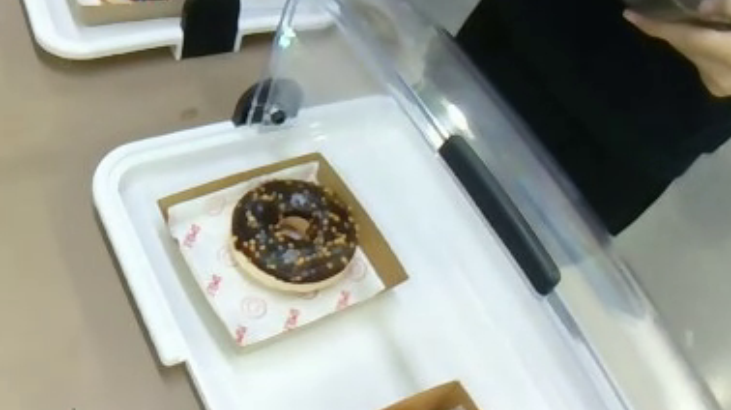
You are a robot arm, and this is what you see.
### Any idea how wide the chocolate donut at column 294, row 233 is? Answer in m. Leave out the unit.
0.092

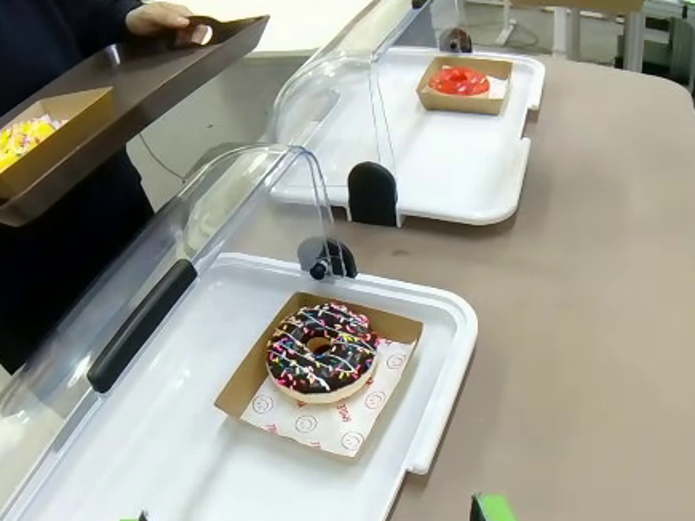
### Any idea how wide the sprinkled donut at column 321, row 350 is? Answer in m. Leave out the unit.
0.091

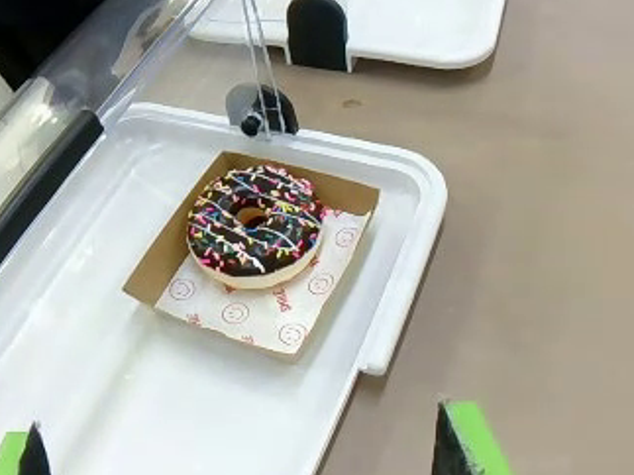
### Any idea how wide the sprinkled chocolate donut at column 254, row 232 is? Answer in m. Leave out the unit.
0.089

